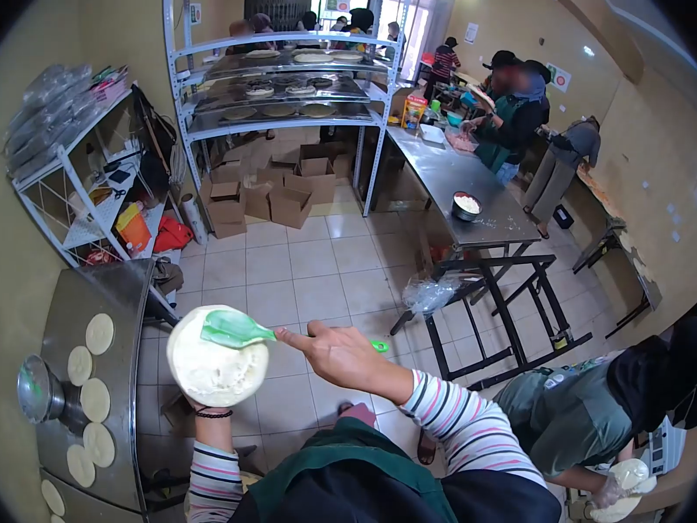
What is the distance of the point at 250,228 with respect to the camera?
177.6cm

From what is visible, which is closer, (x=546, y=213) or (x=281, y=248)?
(x=281, y=248)

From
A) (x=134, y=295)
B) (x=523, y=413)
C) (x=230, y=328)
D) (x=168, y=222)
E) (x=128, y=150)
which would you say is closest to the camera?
(x=230, y=328)

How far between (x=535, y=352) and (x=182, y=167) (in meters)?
2.458

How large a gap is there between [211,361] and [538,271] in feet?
4.427

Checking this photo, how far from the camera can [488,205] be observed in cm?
117.0

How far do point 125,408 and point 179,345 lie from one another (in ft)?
1.789

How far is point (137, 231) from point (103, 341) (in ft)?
2.116

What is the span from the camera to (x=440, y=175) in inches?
50.10

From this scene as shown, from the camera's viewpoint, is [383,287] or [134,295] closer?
[134,295]

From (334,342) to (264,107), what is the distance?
1481mm

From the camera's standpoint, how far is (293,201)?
5.786ft

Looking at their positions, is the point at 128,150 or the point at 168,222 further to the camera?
the point at 168,222

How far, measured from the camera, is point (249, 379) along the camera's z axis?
0.339 m

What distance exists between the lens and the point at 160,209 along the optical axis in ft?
4.006

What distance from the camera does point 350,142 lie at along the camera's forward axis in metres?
2.473

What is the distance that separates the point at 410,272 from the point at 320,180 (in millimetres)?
902

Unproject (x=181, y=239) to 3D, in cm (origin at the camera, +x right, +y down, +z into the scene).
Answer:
(-104.5, -15.0, 144.5)

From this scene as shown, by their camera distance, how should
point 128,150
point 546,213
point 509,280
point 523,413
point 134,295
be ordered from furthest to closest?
point 546,213
point 509,280
point 128,150
point 134,295
point 523,413

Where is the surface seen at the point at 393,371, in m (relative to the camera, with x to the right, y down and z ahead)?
(0.058, 0.139, 0.317)

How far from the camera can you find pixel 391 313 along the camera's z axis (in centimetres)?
157.1

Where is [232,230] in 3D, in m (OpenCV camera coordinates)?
(-0.793, -0.216, 1.704)

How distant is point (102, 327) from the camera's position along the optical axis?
0.594m
